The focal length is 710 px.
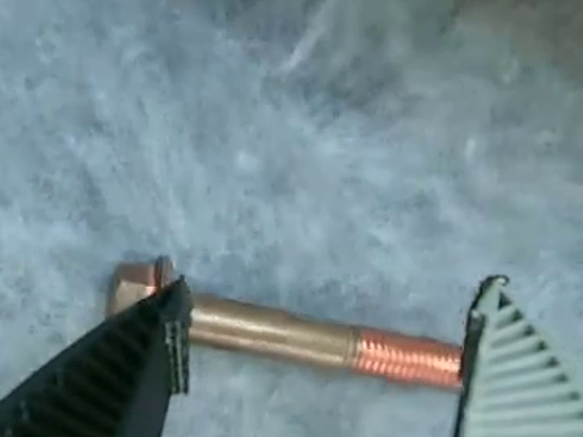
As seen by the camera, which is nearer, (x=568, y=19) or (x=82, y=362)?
(x=82, y=362)

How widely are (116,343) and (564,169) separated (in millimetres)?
87

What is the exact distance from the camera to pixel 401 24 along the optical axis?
4.83 inches

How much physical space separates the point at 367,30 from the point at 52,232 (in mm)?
67

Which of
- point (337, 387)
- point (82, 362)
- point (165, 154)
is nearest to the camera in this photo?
point (82, 362)

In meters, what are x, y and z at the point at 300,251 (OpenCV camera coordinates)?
(0.002, 0.006, 0.135)

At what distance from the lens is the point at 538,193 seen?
0.138 meters

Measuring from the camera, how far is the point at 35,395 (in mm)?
97

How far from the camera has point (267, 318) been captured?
5.38 inches

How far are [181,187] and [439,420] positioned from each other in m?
0.074

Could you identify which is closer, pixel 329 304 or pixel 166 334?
pixel 166 334

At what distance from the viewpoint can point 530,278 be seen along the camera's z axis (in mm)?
144

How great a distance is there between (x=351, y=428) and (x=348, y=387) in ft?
0.033

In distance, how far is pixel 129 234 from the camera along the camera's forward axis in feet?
0.424

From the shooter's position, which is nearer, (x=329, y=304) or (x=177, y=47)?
(x=177, y=47)

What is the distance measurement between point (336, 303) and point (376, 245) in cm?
1.4

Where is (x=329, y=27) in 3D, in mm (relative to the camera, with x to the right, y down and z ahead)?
(6, -33, 121)

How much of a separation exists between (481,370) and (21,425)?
63 millimetres

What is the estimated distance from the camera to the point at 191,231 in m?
0.131

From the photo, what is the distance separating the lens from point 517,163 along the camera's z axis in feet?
0.443

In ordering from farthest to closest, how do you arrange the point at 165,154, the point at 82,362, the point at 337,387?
the point at 337,387 > the point at 165,154 > the point at 82,362

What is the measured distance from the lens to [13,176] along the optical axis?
4.81 inches

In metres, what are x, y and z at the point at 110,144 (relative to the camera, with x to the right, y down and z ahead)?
(-0.032, -0.013, 0.123)
